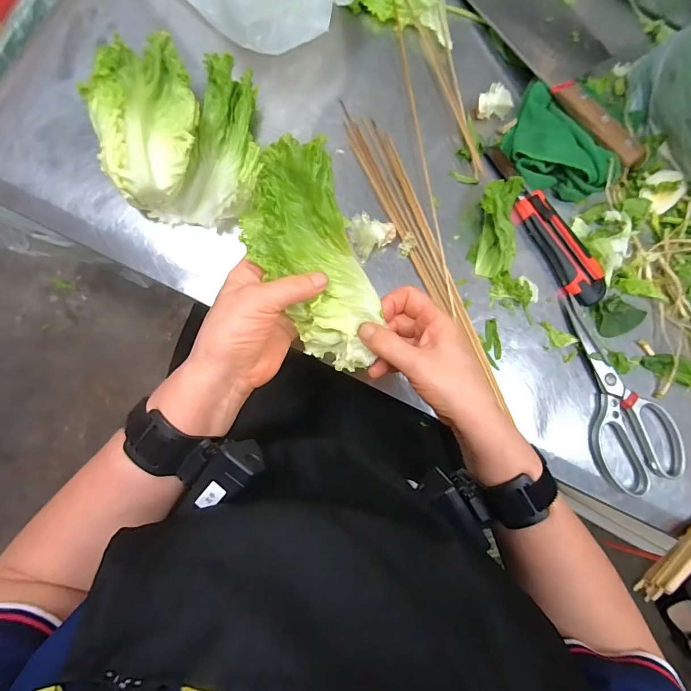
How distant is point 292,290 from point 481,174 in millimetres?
314

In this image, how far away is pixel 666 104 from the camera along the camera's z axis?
1.377ft

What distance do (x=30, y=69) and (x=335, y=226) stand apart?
1.376 feet

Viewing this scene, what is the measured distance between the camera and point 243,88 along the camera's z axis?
398 mm

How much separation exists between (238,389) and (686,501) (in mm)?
498

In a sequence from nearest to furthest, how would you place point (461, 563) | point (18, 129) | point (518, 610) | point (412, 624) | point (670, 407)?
point (412, 624) < point (518, 610) < point (461, 563) < point (18, 129) < point (670, 407)

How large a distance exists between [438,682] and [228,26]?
56.5cm

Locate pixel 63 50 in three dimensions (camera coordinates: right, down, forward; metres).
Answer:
(-0.302, -0.316, 0.412)

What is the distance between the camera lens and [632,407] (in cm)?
42.0

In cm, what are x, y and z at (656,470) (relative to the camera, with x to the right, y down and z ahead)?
(33.7, 13.5, 41.5)

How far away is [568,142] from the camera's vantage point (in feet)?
1.42

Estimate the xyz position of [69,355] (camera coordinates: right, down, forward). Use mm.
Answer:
(-728, 28, 1013)

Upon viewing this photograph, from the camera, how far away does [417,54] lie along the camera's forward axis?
0.46 m

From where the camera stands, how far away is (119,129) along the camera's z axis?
33.8 centimetres

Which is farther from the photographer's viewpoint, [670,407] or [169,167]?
[670,407]

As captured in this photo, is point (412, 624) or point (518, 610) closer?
point (412, 624)

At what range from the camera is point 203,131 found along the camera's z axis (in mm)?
397

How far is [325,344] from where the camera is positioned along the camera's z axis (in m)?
0.31

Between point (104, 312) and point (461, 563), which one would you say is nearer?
point (461, 563)

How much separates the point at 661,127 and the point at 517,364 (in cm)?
31.6

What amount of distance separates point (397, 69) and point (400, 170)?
122 millimetres

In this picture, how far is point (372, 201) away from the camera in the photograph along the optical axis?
434 millimetres

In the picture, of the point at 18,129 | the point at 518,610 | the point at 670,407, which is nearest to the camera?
the point at 518,610
